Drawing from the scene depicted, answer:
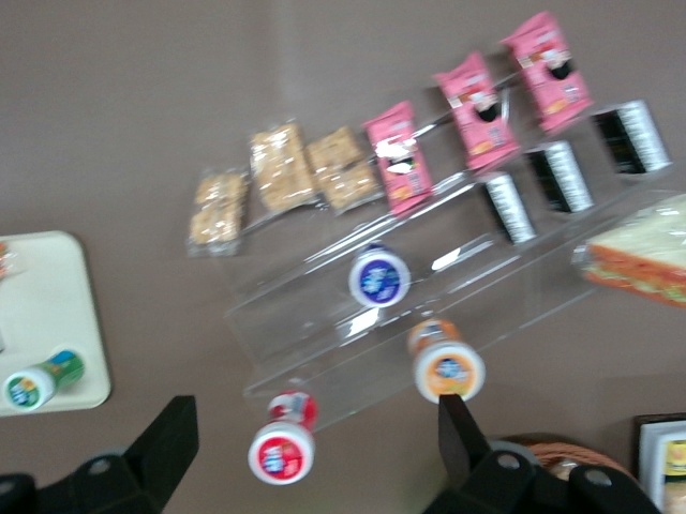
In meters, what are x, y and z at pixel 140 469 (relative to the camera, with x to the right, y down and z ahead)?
(-0.053, 0.054, 0.104)

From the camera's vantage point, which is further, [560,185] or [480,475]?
[560,185]

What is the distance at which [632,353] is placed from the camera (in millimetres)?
589

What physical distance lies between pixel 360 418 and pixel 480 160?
0.40 metres

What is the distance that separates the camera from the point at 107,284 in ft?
1.95

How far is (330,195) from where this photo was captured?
516 mm

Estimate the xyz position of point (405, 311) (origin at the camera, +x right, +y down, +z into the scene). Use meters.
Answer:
(0.082, 0.076, 0.588)

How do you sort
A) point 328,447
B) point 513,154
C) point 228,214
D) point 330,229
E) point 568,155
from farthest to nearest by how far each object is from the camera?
point 328,447
point 330,229
point 228,214
point 513,154
point 568,155

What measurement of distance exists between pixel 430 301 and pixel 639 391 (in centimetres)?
33.8

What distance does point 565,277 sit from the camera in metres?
0.57

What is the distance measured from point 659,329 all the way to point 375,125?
1.622 ft

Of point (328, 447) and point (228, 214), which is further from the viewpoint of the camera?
point (328, 447)

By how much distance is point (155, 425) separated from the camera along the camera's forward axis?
0.12m

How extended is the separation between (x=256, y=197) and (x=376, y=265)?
9.42 inches

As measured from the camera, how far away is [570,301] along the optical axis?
0.57 m

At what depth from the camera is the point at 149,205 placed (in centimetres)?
57.5

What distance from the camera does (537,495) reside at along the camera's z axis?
9.0 centimetres
